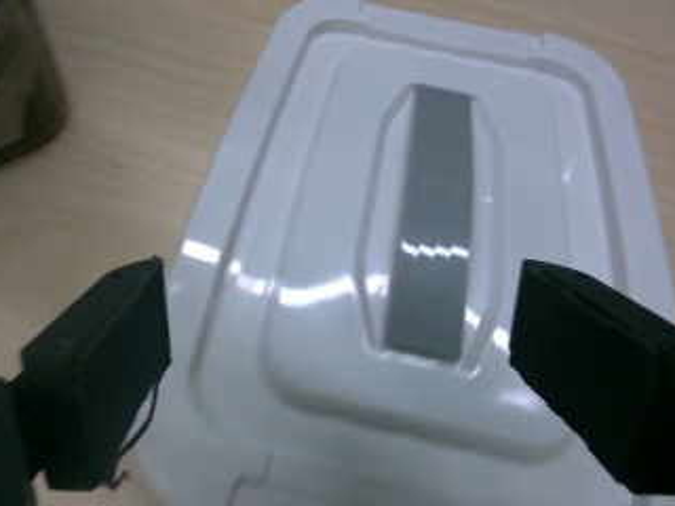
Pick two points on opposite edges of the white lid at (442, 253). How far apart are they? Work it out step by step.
Actual size ≈ 18.3 cm
Opposite edges: (180, 253), (665, 253)
Size in pixels = 665 − 180 = 485 px
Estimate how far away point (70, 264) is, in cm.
16.4
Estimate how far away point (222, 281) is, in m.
0.16
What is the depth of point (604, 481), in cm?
13.3
